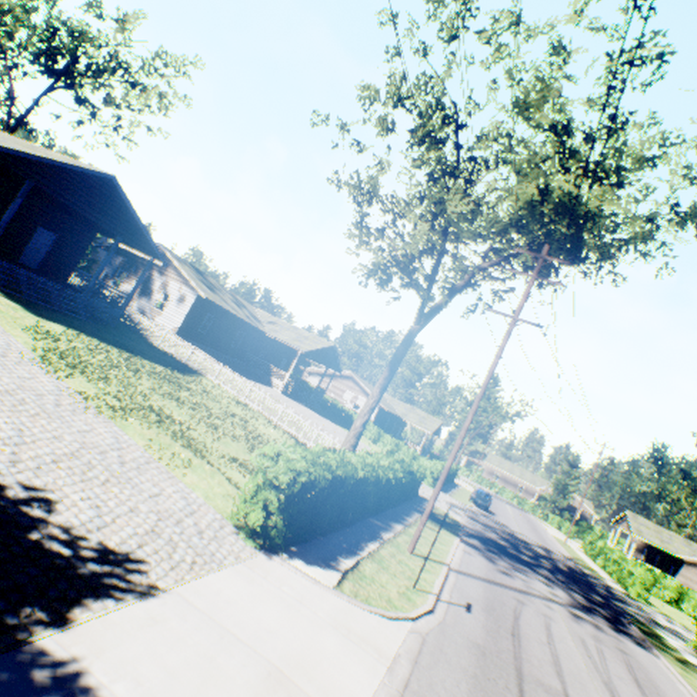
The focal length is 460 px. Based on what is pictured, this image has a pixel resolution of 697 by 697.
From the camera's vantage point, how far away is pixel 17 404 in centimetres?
995

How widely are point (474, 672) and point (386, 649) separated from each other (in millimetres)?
2352

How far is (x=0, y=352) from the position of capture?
40.0 feet

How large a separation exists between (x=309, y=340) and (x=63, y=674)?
40344 millimetres

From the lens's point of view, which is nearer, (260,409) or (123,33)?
(260,409)

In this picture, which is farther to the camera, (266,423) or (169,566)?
(266,423)

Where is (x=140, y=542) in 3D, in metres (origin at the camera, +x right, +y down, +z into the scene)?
(-3.50, 3.25, 7.88)

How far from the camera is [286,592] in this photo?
8827 mm

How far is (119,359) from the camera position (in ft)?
62.5

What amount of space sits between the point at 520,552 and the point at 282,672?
87.3ft

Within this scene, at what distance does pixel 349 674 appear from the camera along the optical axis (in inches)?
286

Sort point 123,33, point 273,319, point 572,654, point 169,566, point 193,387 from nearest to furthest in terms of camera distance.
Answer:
point 169,566 → point 572,654 → point 193,387 → point 123,33 → point 273,319

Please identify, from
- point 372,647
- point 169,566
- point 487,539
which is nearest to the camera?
point 169,566

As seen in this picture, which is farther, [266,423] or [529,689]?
[266,423]

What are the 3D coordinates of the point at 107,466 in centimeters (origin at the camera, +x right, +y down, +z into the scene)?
(-503, 244, 971)

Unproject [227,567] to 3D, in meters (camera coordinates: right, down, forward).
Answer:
(-2.25, 4.06, 8.72)

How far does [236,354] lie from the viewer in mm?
42096

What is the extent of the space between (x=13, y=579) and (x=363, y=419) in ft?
56.4

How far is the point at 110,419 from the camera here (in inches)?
486

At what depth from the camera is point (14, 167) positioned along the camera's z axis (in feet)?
58.6

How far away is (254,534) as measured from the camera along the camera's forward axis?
10.2 meters

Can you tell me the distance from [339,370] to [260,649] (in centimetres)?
4409

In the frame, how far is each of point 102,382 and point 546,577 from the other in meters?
23.6
